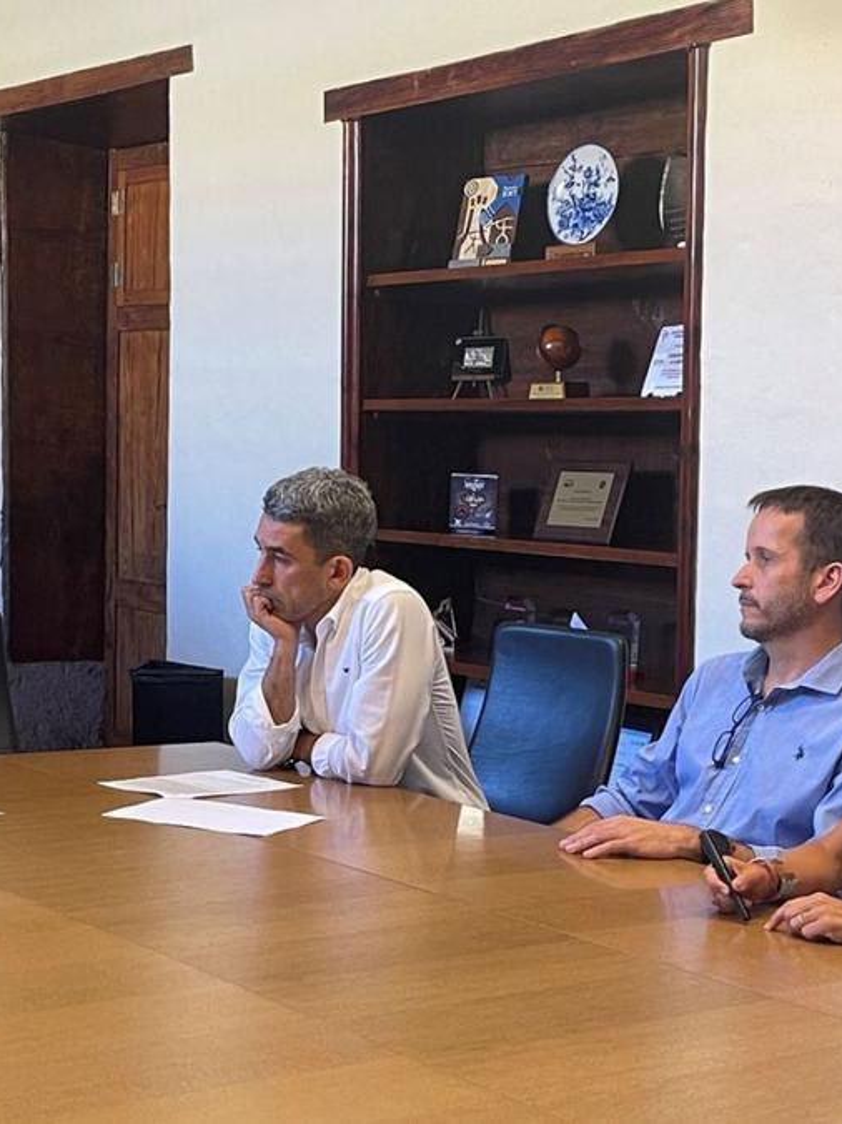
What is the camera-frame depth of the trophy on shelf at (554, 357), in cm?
550.8
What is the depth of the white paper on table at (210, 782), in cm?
356.4
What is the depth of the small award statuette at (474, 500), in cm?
585.2
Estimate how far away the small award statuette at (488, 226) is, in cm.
568.0
